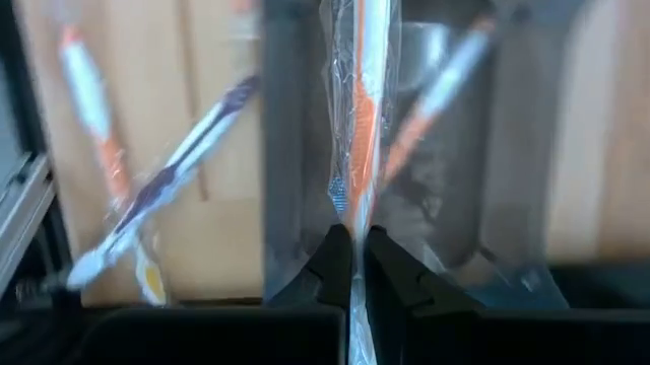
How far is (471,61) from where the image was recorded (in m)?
0.20

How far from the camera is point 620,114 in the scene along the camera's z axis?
20.6 cm

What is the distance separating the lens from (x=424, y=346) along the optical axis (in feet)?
0.17

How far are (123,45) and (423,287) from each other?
227mm

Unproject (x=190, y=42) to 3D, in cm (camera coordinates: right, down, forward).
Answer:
(-8.3, -8.8, 20.2)

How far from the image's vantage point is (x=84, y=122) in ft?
0.68

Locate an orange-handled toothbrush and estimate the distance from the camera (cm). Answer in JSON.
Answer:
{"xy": [363, 123], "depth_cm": 10.6}

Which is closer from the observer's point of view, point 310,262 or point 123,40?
point 310,262

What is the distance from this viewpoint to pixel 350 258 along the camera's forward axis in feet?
0.27

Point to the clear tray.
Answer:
[294,151]

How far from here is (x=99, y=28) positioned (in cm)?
20.2

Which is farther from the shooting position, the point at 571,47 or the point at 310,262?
the point at 571,47

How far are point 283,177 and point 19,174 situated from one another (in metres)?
0.17

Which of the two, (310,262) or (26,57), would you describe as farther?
(26,57)

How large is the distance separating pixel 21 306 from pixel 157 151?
0.424ft

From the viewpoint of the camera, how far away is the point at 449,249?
22.1cm

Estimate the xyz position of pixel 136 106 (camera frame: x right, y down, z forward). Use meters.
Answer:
(-0.121, -0.050, 0.210)

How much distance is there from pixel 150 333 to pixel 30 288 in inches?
10.03

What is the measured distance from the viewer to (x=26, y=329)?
7.98 inches
